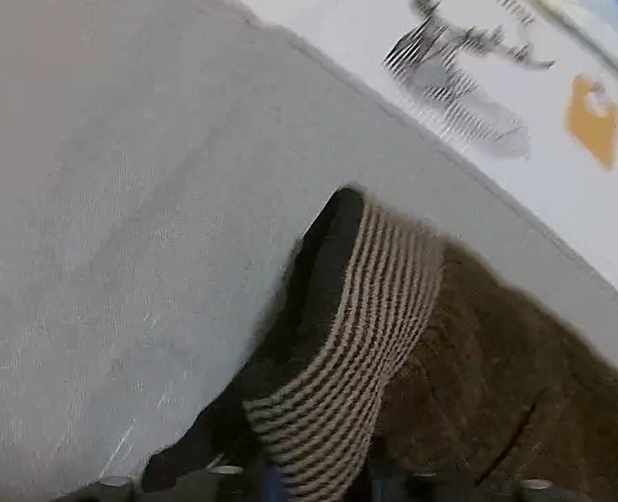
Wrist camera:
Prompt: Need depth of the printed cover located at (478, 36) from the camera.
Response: 399 mm

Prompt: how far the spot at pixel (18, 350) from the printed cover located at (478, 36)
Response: 411 mm

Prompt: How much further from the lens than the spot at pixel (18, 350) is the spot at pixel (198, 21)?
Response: 112 mm

